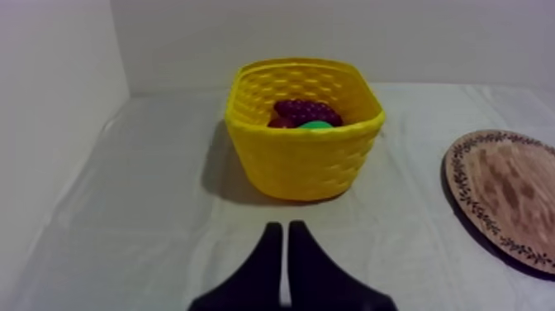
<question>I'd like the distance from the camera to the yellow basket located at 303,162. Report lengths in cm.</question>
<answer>34.8cm.</answer>
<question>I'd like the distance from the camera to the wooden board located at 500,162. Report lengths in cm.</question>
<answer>42.1cm.</answer>
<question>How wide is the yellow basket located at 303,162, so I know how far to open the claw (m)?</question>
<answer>0.166m.</answer>
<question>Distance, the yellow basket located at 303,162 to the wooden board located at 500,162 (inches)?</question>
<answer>13.2in.</answer>
